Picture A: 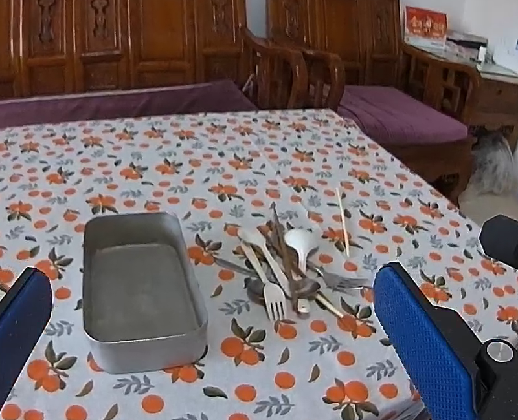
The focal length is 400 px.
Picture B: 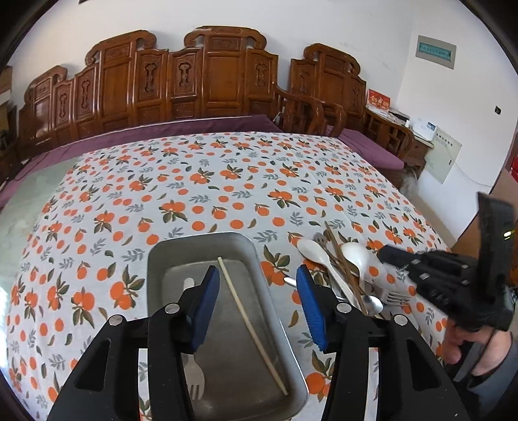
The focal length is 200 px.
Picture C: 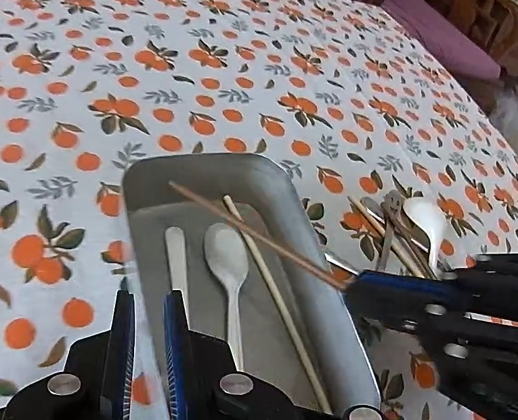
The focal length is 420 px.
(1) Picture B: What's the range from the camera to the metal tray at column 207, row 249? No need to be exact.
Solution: About 0.25 meters.
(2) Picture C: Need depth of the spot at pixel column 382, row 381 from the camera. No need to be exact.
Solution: About 0.29 meters.
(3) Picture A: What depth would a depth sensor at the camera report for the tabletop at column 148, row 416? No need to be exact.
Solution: About 0.33 meters.
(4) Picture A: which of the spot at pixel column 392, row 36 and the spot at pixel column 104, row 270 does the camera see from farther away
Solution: The spot at pixel column 392, row 36.
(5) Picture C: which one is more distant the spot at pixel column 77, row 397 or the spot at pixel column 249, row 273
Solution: The spot at pixel column 249, row 273.
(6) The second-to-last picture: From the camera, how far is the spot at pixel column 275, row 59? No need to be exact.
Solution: About 1.00 meters.
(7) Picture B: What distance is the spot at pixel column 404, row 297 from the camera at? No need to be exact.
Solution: About 0.25 meters.
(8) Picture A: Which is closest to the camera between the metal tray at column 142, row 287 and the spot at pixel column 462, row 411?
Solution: The spot at pixel column 462, row 411.
